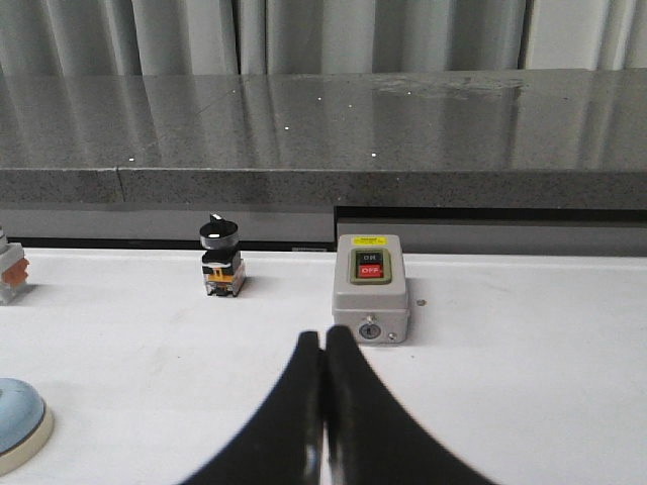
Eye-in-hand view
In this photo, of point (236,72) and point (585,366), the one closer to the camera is point (585,366).
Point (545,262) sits 19.8 in from the camera.
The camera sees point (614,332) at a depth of 15.8 in.
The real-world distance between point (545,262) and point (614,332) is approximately 4.5 in.
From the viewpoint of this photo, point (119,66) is 43.0 in away.
